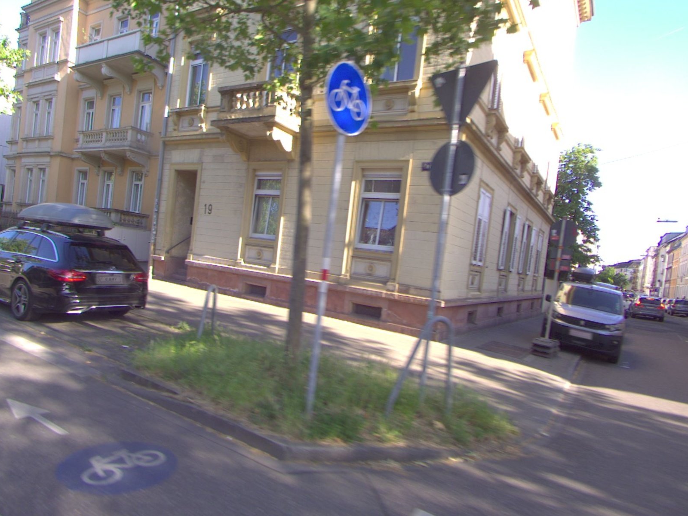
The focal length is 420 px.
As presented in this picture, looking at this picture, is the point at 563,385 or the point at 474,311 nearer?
the point at 563,385

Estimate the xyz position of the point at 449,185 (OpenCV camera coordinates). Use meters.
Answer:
(1.14, -0.75, 4.64)

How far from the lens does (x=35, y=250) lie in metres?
6.79

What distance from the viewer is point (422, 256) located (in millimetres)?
9503

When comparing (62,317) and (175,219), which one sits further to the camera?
(175,219)

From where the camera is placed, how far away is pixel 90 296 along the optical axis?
6.49 m

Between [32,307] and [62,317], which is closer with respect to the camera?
[32,307]

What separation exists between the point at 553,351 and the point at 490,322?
12.2 feet

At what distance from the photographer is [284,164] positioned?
11.6 m

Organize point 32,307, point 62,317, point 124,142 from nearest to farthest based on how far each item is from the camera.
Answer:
point 32,307 → point 62,317 → point 124,142

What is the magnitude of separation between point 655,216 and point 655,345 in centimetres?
2327

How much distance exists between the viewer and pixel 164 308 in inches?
351

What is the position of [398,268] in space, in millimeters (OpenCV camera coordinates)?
(1247, 231, 9734)

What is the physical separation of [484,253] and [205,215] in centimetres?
834

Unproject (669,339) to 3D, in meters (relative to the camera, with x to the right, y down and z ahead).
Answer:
(14.10, 3.43, 18.68)

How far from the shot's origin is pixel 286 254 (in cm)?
1135

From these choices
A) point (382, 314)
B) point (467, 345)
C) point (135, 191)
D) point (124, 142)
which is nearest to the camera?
point (467, 345)

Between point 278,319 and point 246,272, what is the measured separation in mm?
3085

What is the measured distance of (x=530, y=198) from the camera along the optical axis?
16265 mm

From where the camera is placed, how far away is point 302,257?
182 inches

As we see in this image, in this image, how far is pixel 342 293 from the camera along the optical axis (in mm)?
10418

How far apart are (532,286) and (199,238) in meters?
14.5

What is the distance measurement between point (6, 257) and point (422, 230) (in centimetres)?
786
